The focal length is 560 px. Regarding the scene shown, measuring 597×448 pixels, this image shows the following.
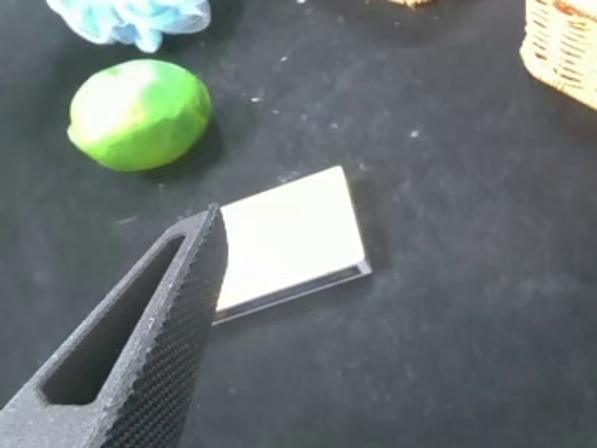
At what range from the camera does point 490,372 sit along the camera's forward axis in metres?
0.251

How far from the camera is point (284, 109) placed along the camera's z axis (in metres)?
0.381

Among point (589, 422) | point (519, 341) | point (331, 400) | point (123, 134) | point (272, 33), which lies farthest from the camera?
point (272, 33)

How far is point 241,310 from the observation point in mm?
309

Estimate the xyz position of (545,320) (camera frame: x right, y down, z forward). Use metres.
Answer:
(0.118, 0.046, 0.253)

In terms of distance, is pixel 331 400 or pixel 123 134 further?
pixel 123 134

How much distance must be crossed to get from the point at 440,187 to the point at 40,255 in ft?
0.848

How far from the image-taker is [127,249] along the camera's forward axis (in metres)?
0.367

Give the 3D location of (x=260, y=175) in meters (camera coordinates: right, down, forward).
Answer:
(-0.022, -0.030, 0.360)

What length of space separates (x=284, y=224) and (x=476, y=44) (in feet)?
0.557

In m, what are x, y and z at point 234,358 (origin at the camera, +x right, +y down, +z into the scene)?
(-0.033, 0.072, 0.304)

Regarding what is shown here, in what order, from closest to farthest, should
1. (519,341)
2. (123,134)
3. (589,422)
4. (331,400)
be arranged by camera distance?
(589,422) < (519,341) < (331,400) < (123,134)

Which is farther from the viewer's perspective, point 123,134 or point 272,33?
point 272,33

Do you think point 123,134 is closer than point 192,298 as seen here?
No

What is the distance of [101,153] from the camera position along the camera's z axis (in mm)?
360

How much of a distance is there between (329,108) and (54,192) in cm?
19.7

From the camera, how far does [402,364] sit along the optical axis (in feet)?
0.882

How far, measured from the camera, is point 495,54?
13.43 inches

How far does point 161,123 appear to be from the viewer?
1.155 feet

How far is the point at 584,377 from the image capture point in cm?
23.4

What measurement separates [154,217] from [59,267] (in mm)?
67

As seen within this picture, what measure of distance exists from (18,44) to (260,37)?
227 millimetres

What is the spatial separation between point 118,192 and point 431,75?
0.713ft
